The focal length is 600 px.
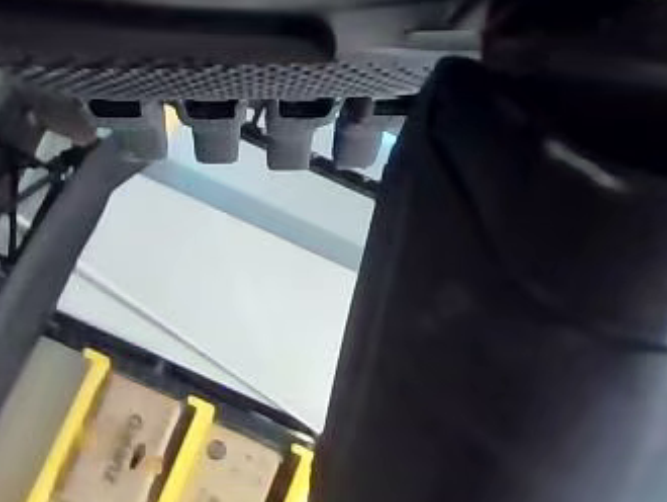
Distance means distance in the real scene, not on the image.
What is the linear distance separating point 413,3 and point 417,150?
0.043 ft

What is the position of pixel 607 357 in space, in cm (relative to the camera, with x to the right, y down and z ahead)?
(2.0, 0.8, 4.8)

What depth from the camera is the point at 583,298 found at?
4.7 cm

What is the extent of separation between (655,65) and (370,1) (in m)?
0.02

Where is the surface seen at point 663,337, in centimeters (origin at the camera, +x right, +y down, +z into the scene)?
(2.3, 0.6, 4.7)

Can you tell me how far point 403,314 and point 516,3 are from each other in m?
0.03

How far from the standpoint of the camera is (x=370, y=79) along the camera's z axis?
0.08 meters

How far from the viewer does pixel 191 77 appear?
0.08 m

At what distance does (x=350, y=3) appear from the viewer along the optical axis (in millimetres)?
52

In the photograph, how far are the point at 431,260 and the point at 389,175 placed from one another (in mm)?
11

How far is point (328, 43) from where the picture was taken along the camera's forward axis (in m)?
0.06

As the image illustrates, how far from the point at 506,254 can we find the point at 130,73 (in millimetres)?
55

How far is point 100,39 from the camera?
0.06 meters

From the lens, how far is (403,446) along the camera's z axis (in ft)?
0.19

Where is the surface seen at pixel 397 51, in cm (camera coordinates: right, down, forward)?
(0.6, -2.0, 6.2)

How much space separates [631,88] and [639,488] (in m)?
0.03

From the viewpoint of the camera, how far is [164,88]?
0.09 m

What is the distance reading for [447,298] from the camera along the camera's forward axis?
5.4 centimetres
